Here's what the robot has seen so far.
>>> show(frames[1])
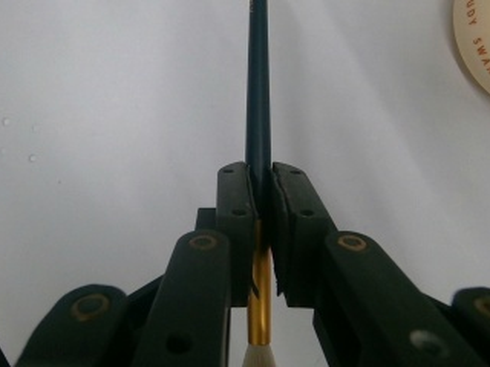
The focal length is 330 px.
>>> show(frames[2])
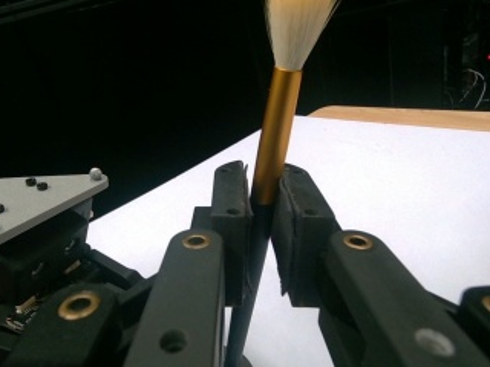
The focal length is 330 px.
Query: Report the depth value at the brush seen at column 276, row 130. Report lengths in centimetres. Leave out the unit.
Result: 9.0
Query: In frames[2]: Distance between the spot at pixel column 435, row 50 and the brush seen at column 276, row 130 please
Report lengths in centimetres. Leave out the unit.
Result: 149.4
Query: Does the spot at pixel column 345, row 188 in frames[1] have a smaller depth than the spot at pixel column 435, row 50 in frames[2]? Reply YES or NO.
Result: YES.
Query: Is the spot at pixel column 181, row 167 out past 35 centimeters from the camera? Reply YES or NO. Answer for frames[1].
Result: NO.
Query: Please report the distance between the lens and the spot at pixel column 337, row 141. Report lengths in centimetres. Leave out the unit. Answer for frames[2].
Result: 45.7
